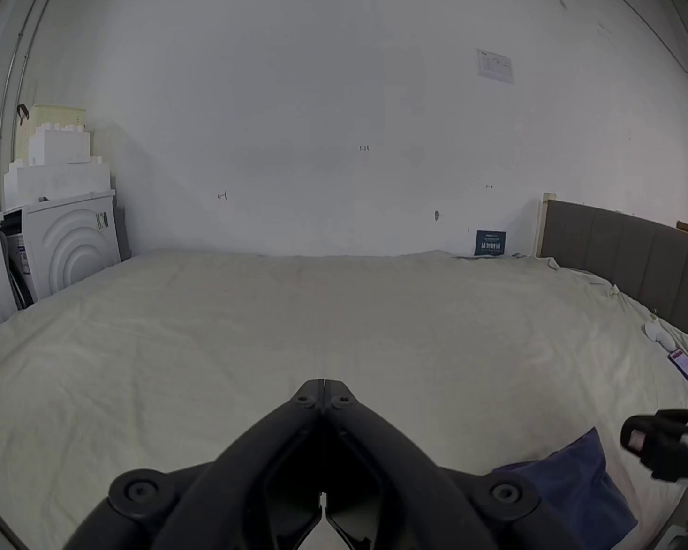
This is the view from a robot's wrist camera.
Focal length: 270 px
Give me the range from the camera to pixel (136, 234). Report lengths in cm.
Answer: 114.1 centimeters
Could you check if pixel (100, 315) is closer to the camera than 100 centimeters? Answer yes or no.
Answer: Yes
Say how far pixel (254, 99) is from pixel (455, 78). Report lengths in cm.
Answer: 92.4 centimeters
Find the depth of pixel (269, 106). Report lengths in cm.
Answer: 97.7 centimeters
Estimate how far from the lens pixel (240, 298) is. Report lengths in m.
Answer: 0.656 meters
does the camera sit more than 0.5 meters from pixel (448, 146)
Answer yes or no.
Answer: Yes
